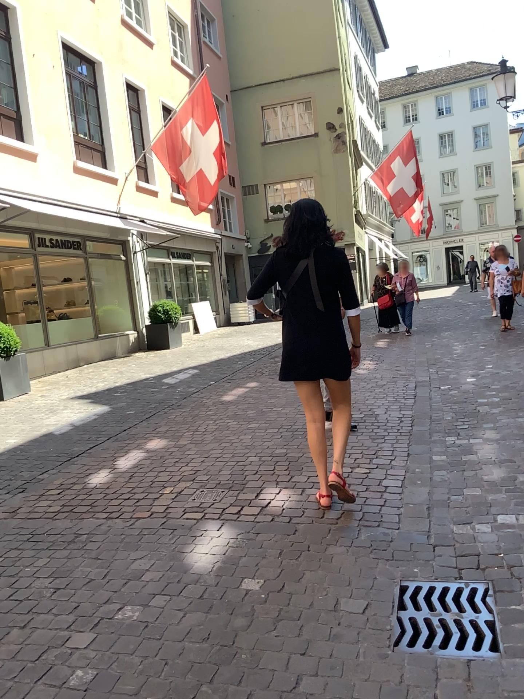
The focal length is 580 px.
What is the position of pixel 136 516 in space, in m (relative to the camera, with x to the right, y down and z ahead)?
(-0.74, 0.99, 3.43)

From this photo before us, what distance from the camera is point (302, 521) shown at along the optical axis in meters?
3.16

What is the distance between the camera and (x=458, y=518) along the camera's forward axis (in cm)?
304

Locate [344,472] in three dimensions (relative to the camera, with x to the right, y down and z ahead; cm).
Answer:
(54, 83, 389)

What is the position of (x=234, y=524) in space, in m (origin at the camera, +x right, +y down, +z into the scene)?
(-0.15, 0.96, 3.18)

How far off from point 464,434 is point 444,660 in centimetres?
264

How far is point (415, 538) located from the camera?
2.89 metres

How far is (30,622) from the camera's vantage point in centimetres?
237

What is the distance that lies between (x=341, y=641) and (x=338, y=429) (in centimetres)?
136

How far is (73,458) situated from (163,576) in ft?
8.17

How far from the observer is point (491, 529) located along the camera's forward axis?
286 cm

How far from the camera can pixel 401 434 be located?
4664 mm

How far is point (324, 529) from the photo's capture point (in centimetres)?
304

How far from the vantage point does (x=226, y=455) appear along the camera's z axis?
4.49 m

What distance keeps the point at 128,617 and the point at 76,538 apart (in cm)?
96

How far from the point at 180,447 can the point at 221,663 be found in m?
2.90

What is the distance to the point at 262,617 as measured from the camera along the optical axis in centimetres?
229
